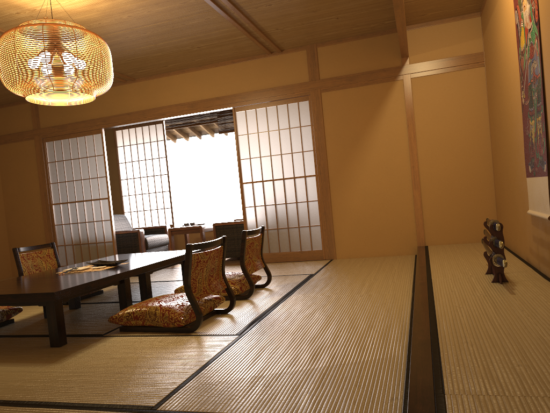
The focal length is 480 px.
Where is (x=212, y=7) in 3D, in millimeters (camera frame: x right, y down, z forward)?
(-541, -1815, 4155)

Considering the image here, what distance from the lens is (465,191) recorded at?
512 centimetres

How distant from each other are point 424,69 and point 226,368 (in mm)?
4141

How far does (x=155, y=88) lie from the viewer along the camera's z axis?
6.13 m

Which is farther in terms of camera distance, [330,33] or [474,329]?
[330,33]

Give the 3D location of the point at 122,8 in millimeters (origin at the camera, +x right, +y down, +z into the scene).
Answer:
(-1295, -1760, 4050)

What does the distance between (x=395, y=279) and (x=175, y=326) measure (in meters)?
1.95

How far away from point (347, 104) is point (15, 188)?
4885 millimetres

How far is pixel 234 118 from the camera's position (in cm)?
585

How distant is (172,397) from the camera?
6.38ft

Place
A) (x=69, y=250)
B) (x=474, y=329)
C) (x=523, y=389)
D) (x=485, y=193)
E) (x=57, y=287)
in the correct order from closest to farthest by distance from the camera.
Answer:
(x=523, y=389) → (x=474, y=329) → (x=57, y=287) → (x=485, y=193) → (x=69, y=250)

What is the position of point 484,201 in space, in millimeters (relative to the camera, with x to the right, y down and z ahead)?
(2227, -150, 5069)

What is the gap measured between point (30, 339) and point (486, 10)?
4.81 meters

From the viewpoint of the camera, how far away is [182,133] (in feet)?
31.3

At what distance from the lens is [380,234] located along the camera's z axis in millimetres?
5409

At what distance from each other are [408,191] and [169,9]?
3.06m

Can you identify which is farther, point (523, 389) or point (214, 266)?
point (214, 266)

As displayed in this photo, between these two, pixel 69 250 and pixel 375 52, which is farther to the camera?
pixel 69 250

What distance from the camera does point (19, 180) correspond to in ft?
22.5

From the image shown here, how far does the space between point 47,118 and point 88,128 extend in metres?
0.70

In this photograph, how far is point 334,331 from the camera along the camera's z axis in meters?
2.65

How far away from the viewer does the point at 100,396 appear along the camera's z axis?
6.68 ft

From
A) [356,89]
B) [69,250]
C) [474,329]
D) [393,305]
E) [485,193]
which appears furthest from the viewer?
[69,250]
